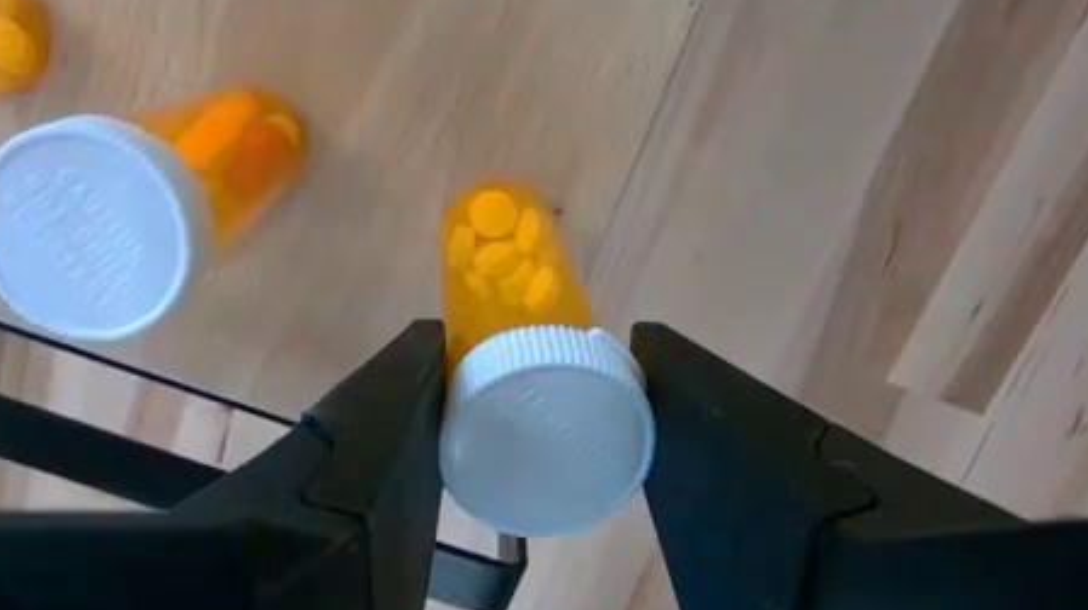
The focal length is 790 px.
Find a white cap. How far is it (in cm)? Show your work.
Position in the image: (548, 424)
Edge pixels: (547, 327), (547, 533)
Size in pixels = 533 - 327 = 206 px
Physical size: about 2.5 cm
Depth = focal length * physical size / size in pixels = 790 * 2.5 / 206 = 9.6 cm
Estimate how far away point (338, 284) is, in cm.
15.7
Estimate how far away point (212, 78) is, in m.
0.146
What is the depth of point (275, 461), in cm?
6.6
